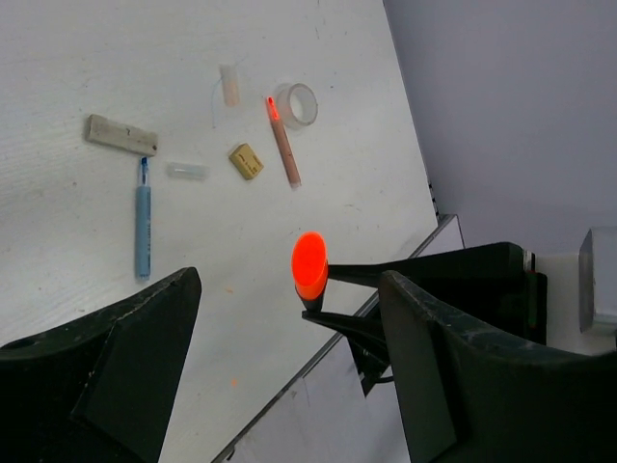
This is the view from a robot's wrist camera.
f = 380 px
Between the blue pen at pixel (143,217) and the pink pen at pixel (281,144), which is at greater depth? The pink pen
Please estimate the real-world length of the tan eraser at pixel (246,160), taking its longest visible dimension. Around 3.6 centimeters
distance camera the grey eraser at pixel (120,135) Around 30.7 centimeters
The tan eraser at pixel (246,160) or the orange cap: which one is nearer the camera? The orange cap
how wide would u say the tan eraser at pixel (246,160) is Around 2.5 centimeters
